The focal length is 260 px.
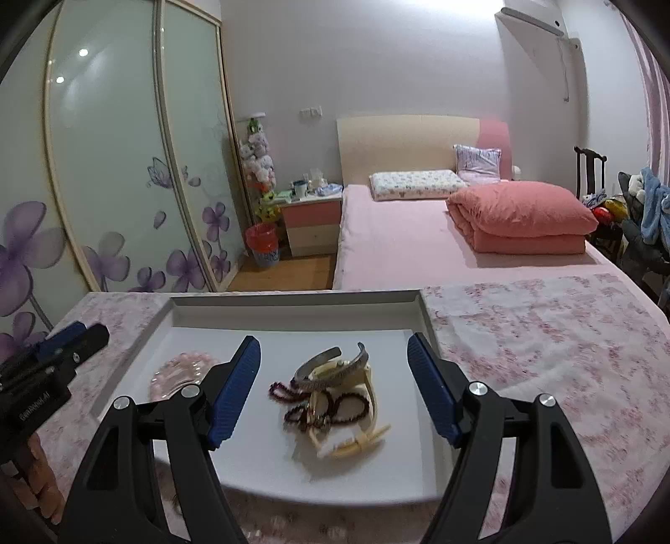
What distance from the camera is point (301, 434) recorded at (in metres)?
0.176

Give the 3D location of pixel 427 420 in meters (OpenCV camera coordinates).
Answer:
(0.074, 0.119, 0.173)

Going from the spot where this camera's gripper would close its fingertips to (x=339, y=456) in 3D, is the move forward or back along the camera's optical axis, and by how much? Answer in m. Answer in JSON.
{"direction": "forward", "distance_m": 0.027}

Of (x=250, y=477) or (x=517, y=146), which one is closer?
(x=250, y=477)

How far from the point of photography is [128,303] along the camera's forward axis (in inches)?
14.88

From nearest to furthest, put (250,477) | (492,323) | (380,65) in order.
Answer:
(250,477) < (492,323) < (380,65)

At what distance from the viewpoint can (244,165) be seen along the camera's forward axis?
1.866m

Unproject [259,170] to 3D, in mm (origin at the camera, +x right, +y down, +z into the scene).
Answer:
(-589, -794, 1851)

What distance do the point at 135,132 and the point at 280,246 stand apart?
57.63 inches

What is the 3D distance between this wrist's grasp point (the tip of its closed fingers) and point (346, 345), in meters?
0.136

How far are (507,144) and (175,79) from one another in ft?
8.346

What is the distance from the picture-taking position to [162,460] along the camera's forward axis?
137mm

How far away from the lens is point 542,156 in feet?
5.510

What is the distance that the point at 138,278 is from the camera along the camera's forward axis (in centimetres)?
99.6

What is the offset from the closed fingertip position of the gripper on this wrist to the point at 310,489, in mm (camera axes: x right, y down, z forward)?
(-18, 118, 5)

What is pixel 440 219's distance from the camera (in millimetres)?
1304

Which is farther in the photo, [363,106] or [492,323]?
[363,106]

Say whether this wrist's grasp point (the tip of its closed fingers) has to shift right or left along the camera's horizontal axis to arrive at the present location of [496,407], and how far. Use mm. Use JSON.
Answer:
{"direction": "right", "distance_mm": 49}

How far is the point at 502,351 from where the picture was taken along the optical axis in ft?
0.708

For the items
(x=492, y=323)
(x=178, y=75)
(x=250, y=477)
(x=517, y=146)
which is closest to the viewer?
(x=250, y=477)

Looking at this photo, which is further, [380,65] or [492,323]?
[380,65]

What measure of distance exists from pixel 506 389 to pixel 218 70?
2.502m

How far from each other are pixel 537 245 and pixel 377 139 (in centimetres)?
142.0

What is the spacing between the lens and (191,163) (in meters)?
1.373

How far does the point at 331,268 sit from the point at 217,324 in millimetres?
1564

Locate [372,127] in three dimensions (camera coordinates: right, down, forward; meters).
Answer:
(0.287, -1.112, 1.764)

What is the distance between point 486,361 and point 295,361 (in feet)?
0.626
